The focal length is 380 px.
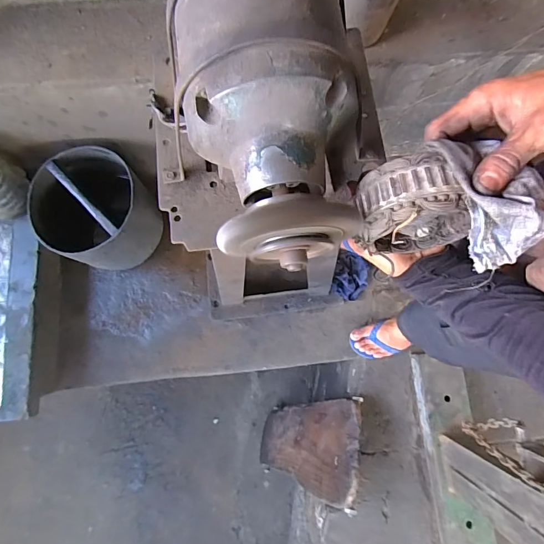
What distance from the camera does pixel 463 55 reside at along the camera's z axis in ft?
2.736

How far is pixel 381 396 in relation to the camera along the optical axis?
1.224 meters

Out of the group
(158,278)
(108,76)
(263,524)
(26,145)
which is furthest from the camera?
(263,524)

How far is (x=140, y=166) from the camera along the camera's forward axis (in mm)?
1211

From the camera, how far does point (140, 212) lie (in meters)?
1.065

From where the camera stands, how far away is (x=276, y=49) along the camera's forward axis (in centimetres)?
26.8

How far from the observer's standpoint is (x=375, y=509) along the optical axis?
46.58 inches

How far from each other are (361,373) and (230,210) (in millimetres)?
917

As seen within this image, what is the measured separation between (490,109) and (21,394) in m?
1.260

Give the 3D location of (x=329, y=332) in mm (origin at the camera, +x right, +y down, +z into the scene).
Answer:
(183, 189, 1240)

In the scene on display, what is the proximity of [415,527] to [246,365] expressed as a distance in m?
0.677

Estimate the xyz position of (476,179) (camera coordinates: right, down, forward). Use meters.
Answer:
(0.153, -0.071, 0.283)

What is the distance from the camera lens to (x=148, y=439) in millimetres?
2012

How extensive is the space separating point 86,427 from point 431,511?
165.1 centimetres

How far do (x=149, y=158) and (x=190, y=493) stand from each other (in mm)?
1669

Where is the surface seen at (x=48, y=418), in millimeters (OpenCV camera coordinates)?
(-1159, 746, 1984)

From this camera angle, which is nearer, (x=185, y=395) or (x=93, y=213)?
(x=93, y=213)

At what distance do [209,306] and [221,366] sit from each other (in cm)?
19.7

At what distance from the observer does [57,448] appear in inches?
79.53

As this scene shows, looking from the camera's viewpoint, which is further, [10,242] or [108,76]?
[10,242]

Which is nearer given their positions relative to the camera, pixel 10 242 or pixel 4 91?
pixel 4 91

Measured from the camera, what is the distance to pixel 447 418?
1.142 metres

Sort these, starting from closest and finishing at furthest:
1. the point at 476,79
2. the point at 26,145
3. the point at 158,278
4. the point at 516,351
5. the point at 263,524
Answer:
the point at 516,351
the point at 476,79
the point at 26,145
the point at 158,278
the point at 263,524
